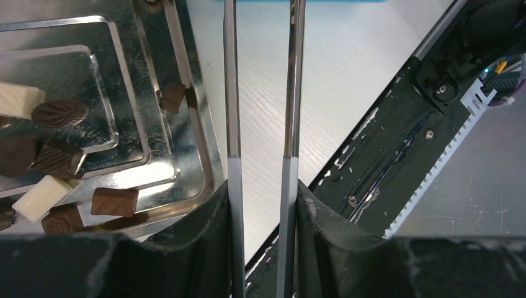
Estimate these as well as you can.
distance from the tray @ (101, 52) to the brown chocolate @ (114, 202): 12.9 centimeters
the brown chocolate @ (114, 202)_width: 2.2 centimeters
